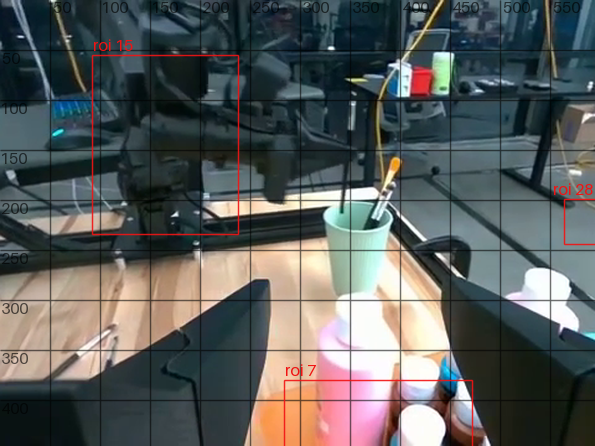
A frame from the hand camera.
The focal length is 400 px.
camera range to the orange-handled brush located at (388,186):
48 cm
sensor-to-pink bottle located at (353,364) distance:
23 cm
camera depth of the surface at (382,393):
25 cm
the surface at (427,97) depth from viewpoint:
215 cm
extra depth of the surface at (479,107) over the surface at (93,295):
341 cm
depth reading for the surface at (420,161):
355 cm
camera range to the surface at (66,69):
311 cm
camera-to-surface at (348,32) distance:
347 cm
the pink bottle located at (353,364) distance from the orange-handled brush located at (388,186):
29 cm
